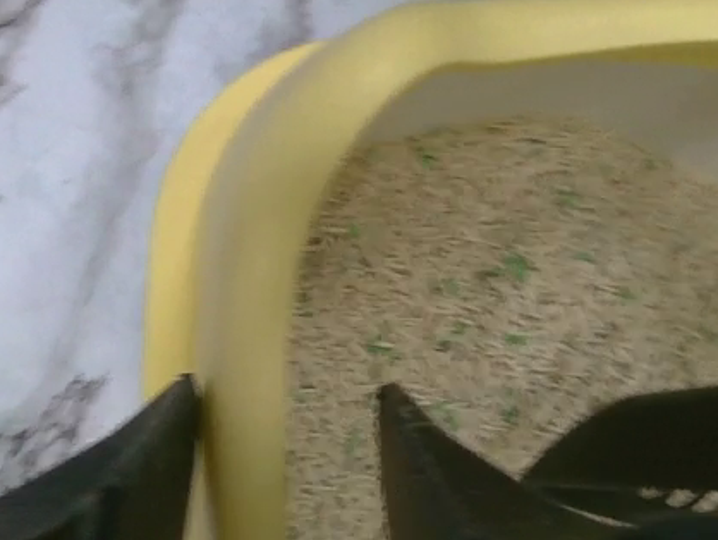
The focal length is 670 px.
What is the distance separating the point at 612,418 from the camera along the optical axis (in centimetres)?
18.2

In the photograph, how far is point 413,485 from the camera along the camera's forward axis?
9.8 centimetres

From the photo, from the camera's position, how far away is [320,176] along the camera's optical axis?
12.5cm

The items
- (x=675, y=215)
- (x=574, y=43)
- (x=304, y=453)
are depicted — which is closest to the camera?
(x=574, y=43)

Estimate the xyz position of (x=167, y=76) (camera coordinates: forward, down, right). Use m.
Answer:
(0.276, -0.079, -0.079)

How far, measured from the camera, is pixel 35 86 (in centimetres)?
26.5

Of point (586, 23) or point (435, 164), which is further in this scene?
point (435, 164)

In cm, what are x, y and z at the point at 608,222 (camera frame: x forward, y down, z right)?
(26.5, -1.8, 9.5)

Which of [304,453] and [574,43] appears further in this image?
[304,453]

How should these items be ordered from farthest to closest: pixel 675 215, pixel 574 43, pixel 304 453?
pixel 675 215
pixel 304 453
pixel 574 43

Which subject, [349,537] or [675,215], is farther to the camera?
[675,215]

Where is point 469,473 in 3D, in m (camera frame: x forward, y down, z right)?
(0.092, 0.028, 0.015)

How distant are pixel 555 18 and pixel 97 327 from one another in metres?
0.20

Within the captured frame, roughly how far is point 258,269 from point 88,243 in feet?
0.54

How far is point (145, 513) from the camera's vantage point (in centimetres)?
9.9

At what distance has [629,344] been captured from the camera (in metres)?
0.27

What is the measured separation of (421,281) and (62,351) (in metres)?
0.14

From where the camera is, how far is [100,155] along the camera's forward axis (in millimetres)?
266

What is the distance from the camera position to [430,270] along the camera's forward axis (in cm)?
25.8

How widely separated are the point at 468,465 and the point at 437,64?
0.245ft

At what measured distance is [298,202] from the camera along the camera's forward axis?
0.12 metres

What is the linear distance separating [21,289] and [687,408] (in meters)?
0.23

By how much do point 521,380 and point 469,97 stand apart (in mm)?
107
